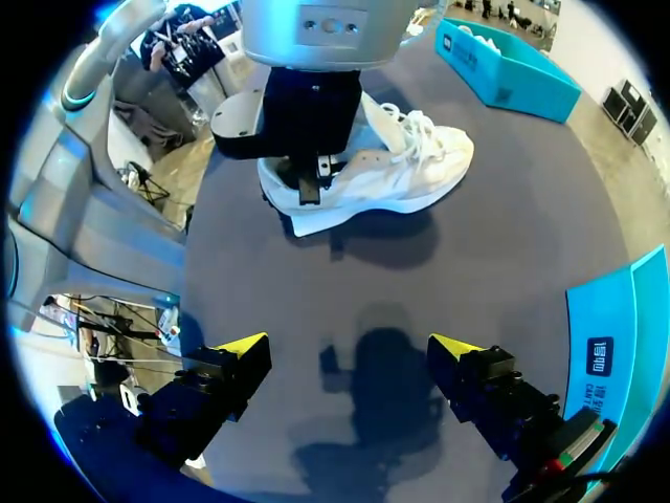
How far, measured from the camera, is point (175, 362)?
80.8 cm

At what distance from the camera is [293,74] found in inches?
3.94

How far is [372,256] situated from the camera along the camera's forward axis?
27.8cm

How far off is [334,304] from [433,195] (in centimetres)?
19.1

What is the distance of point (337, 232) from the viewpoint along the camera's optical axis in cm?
29.5

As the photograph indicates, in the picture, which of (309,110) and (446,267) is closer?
(309,110)

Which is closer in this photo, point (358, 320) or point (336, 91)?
point (336, 91)

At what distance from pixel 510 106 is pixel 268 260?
1.948 ft

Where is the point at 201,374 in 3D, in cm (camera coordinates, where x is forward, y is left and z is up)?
(6.1, 5.6, -4.4)

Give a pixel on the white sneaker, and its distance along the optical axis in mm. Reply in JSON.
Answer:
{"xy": [408, 168], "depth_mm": 229}

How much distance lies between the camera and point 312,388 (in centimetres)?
24.1

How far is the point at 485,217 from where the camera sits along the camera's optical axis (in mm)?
267

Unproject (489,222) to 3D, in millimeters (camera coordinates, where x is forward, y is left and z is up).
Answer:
(264, -198, 49)

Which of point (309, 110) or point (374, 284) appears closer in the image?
point (309, 110)

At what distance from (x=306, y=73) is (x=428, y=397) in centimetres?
33.1

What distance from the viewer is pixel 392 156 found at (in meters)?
0.208

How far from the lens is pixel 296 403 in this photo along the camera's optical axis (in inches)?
9.32

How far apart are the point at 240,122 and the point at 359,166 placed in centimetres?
12.2
